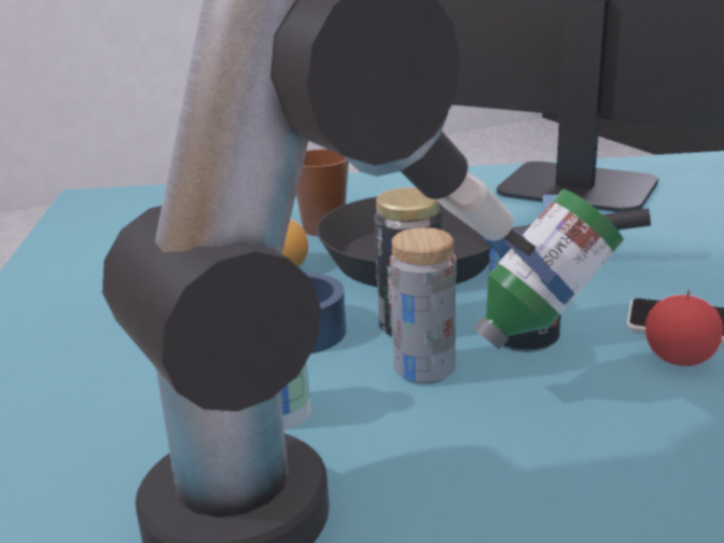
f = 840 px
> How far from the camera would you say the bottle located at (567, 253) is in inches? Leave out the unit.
27.4
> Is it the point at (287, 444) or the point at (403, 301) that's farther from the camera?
point at (403, 301)
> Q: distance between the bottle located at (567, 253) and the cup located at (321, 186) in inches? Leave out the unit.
18.7
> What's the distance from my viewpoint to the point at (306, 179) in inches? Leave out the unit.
43.4
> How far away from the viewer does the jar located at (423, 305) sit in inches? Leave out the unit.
29.5
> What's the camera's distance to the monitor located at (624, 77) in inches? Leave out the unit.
46.5
